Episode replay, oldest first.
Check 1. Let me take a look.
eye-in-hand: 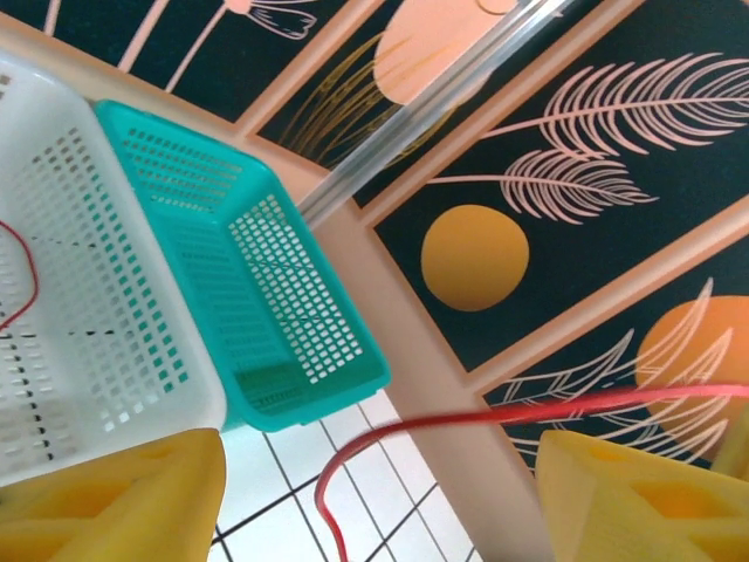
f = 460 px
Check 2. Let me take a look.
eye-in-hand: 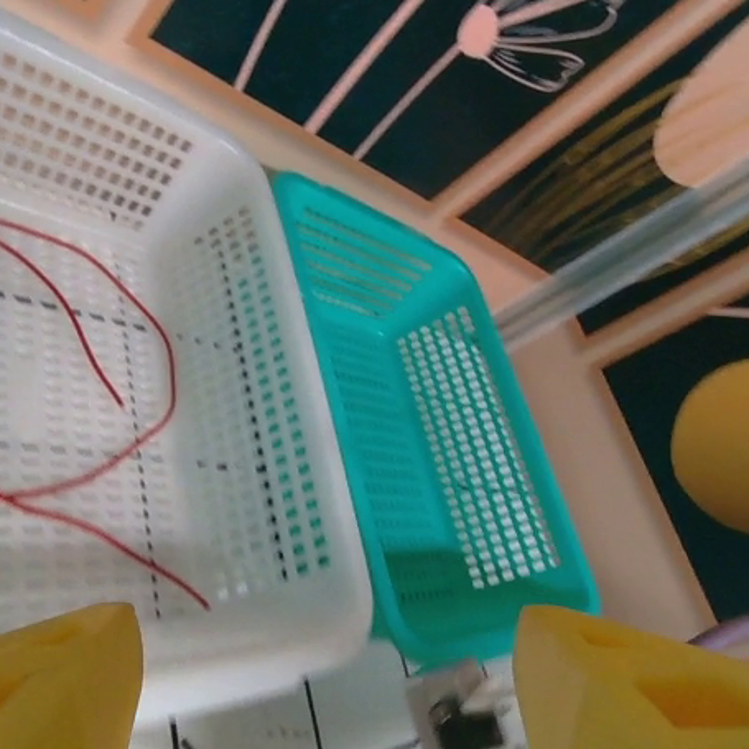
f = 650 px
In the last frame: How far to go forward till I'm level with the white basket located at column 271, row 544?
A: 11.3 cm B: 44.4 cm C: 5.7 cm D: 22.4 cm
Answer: D: 22.4 cm
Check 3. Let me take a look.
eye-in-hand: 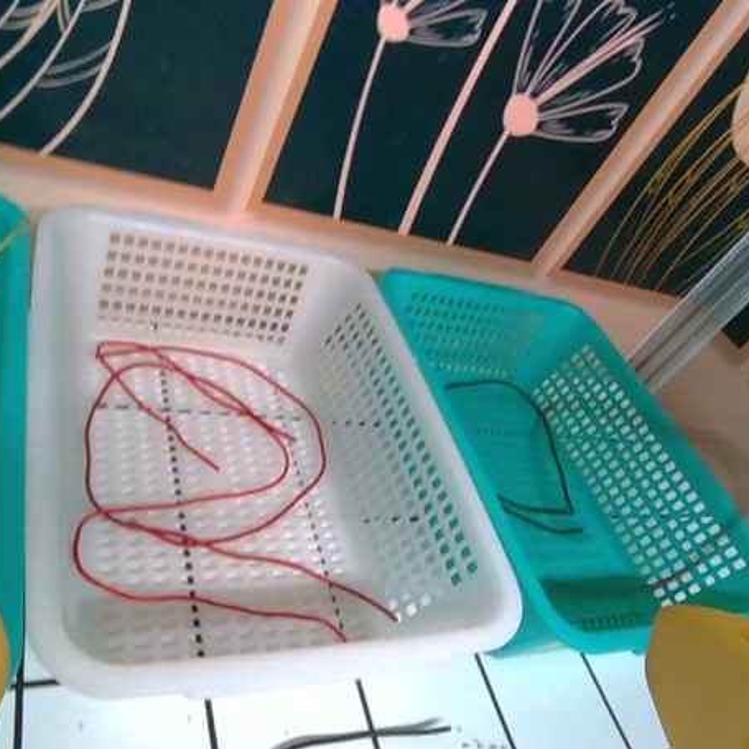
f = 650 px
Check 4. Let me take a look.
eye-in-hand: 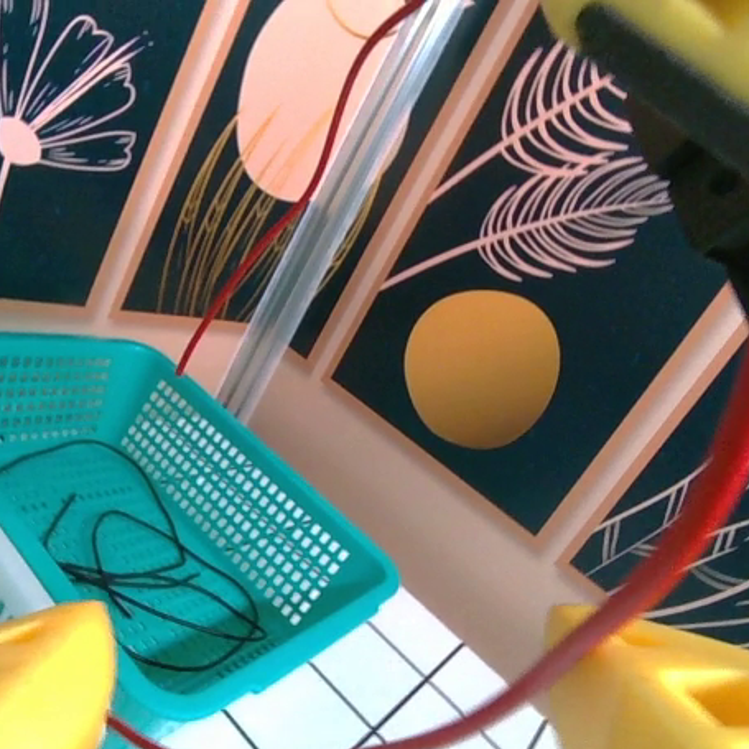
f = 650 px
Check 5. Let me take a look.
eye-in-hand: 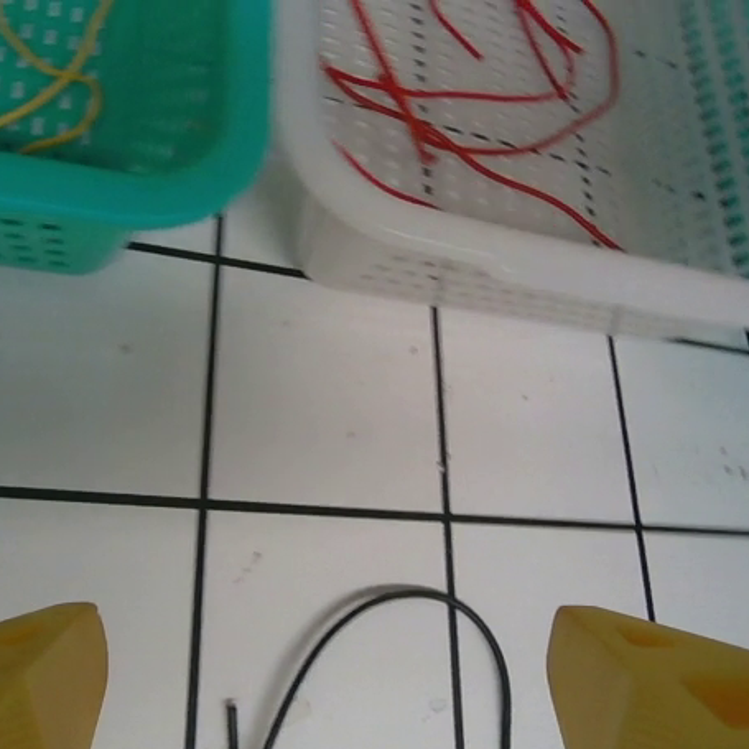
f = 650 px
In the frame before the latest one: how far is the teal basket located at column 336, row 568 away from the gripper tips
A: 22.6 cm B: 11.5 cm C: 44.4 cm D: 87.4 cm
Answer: C: 44.4 cm
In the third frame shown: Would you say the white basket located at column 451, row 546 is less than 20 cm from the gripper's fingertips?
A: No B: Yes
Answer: A: No
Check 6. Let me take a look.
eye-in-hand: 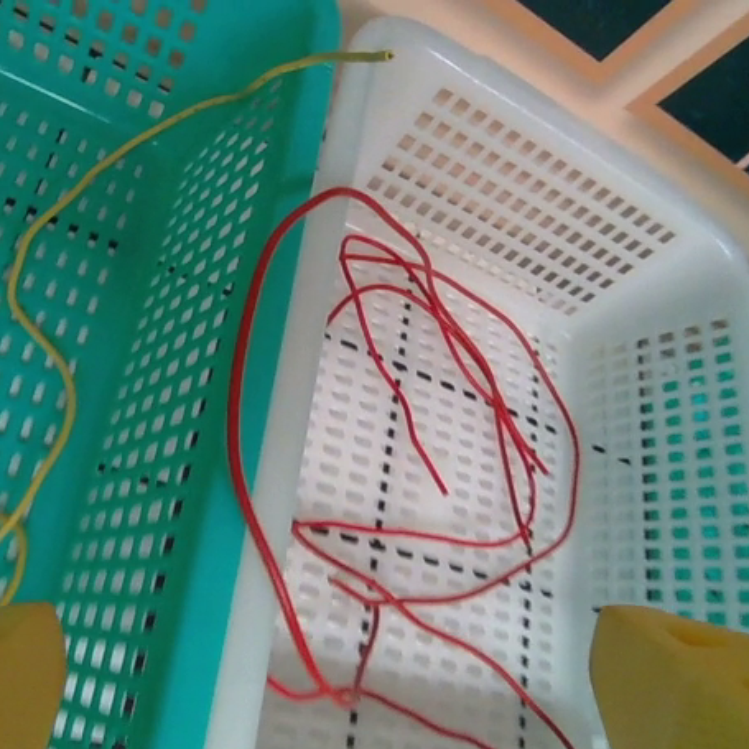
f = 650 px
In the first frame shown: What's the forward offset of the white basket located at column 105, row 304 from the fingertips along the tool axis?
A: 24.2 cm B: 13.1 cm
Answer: A: 24.2 cm
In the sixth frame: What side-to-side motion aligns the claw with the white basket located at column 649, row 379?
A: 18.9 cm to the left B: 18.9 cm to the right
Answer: B: 18.9 cm to the right
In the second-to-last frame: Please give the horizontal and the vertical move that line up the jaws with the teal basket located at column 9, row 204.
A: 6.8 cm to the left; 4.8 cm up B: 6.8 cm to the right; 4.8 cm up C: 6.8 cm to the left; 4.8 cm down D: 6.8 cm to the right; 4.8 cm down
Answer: A: 6.8 cm to the left; 4.8 cm up
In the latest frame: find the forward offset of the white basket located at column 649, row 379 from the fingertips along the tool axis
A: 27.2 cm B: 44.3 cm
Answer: A: 27.2 cm
